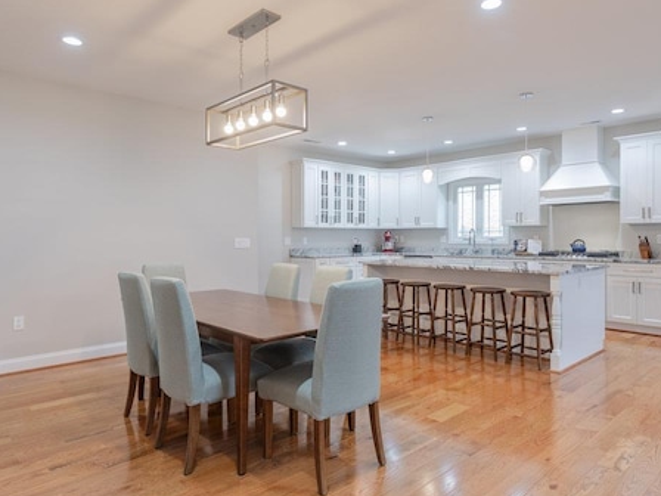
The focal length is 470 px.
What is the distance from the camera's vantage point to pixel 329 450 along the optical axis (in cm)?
270

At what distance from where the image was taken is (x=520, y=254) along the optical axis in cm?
673

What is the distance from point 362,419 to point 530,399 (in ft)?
4.26

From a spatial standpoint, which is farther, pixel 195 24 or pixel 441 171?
pixel 441 171

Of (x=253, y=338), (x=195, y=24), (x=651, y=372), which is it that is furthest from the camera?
(x=651, y=372)

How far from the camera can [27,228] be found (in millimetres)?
4298

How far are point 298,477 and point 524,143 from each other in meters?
6.06

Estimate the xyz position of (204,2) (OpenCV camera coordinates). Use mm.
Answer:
(-762, -1489, 2847)

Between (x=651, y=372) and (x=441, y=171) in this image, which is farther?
(x=441, y=171)

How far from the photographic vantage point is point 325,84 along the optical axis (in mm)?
4409

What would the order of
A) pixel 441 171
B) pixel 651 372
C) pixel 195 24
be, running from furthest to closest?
1. pixel 441 171
2. pixel 651 372
3. pixel 195 24

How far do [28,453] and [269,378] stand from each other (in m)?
1.43

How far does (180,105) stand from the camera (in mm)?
5167

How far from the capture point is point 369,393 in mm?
2489

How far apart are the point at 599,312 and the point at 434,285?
5.50ft

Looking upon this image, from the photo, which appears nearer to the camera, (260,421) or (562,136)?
(260,421)

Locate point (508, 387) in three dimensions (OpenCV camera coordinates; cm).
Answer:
(141, 110, 373)

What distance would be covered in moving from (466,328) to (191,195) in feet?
10.9

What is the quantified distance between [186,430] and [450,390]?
1.96 metres

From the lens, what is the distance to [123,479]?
241 centimetres

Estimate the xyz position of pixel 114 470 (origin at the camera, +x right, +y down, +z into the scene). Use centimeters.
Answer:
(-113, 116, 251)

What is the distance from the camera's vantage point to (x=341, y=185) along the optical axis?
7715 mm

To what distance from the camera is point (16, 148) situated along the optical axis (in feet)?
13.8
